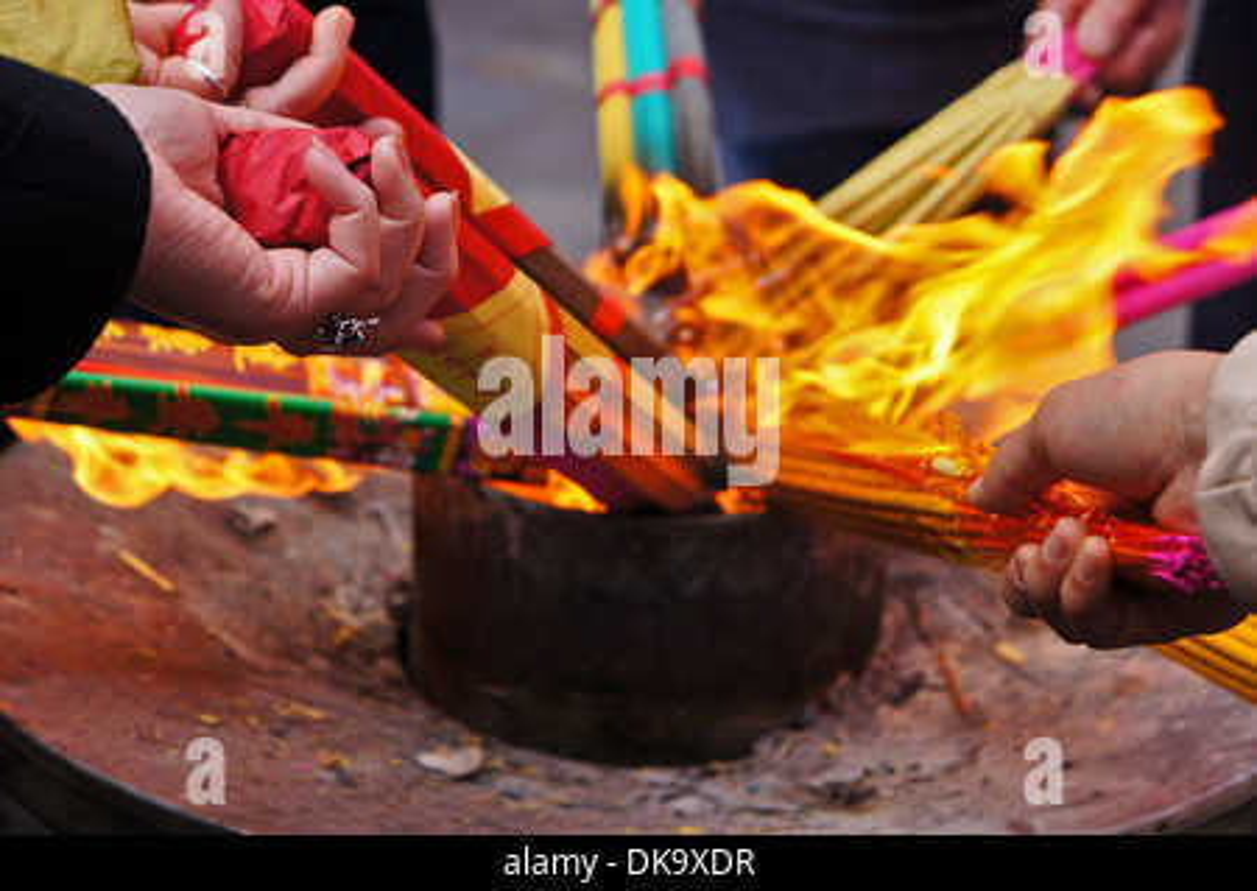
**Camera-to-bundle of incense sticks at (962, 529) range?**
88.9 cm

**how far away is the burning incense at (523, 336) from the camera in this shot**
94.8 cm

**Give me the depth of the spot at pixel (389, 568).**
134.4 cm

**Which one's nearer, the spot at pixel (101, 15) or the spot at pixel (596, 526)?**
the spot at pixel (101, 15)

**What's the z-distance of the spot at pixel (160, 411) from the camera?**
103.6 cm

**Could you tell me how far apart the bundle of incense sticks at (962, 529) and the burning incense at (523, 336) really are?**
23.9 cm

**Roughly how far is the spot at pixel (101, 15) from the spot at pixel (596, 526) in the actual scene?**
41.7 cm

